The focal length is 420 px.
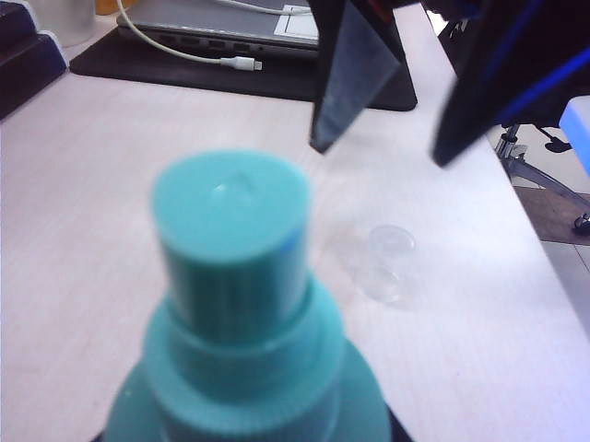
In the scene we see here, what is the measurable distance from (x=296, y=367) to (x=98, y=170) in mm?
200

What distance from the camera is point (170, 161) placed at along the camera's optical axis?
236 millimetres

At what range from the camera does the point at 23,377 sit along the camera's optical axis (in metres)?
0.14

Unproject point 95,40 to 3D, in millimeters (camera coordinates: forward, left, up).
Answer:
(358, 177, 155)

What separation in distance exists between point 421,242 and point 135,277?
13.1cm

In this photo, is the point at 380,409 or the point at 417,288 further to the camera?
the point at 417,288

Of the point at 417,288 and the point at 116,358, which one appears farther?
the point at 417,288

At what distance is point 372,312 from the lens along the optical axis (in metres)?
0.17

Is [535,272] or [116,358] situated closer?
[116,358]

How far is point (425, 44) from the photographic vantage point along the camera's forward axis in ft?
1.35

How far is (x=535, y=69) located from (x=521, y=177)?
145.6 cm

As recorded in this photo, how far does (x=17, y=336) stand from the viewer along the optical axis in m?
0.15

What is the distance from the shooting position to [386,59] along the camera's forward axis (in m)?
0.21

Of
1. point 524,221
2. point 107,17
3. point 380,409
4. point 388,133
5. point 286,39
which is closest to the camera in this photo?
point 380,409

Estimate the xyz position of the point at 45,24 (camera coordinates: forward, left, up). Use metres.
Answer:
(0.325, 0.200, 0.154)

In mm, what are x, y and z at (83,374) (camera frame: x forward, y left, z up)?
(142, 74, -51)

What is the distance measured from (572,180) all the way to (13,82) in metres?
1.71

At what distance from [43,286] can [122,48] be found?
244 millimetres

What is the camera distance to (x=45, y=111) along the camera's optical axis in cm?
26.7

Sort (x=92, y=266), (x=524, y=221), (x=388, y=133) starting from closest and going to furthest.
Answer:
1. (x=92, y=266)
2. (x=524, y=221)
3. (x=388, y=133)

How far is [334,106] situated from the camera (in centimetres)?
19.2

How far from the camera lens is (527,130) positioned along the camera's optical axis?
1483 millimetres

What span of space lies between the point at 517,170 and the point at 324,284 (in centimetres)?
144.4
